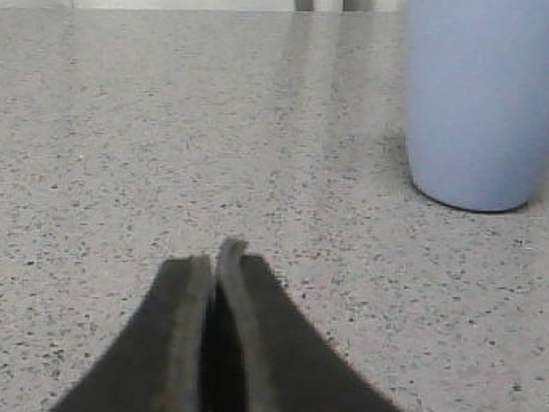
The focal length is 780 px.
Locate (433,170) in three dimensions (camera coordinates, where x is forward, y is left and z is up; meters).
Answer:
(0.354, -0.070, 0.016)

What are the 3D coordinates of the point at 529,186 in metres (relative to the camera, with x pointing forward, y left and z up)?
(0.354, -0.110, 0.009)

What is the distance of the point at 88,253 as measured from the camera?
304 mm

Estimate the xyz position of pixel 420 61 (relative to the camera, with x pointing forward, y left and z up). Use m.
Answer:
(0.335, -0.062, 0.062)

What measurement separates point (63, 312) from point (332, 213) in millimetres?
129

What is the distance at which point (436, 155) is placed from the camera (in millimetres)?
349

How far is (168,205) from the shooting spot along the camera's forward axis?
0.344 meters

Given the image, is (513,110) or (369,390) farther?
(513,110)

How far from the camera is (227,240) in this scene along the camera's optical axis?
0.314m

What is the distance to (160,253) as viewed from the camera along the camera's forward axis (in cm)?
30.8

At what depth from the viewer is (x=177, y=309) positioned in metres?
0.100

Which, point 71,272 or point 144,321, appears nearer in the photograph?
point 144,321

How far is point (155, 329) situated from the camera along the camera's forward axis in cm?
9.4

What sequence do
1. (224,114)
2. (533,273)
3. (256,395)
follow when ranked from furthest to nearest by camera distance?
(224,114)
(533,273)
(256,395)

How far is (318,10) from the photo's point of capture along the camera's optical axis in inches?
27.30

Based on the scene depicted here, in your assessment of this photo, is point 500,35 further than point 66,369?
Yes

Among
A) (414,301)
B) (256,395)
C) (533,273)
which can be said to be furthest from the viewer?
(533,273)

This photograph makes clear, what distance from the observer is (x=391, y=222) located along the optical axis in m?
0.342

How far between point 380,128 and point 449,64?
4.69 inches

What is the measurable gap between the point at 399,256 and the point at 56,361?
14.0cm

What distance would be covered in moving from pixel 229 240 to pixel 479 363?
104mm

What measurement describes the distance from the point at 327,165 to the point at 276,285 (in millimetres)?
287

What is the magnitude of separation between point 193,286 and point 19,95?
0.383m
